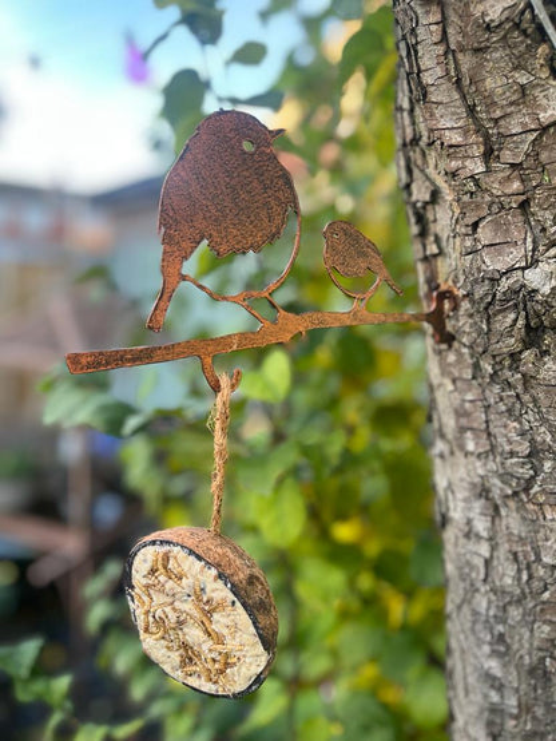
(1) Give your best guess for how wide the coconut shell half is.
a) 0.221 m
b) 0.053 m
c) 0.108 m
Solution: c)
(2) What would the robin silhouette at column 222, row 202 measure tip to tip?
a) 0.064 m
b) 0.133 m
c) 0.031 m
d) 0.275 m
Solution: b)
(3) Could you tell me the width of the robin silhouette at column 222, row 202?
a) 0.139 m
b) 0.080 m
Solution: b)
(4) Tell me the actual length of the rusty metal branch.
a) 0.224 m
b) 0.052 m
c) 0.465 m
d) 0.108 m
Solution: a)
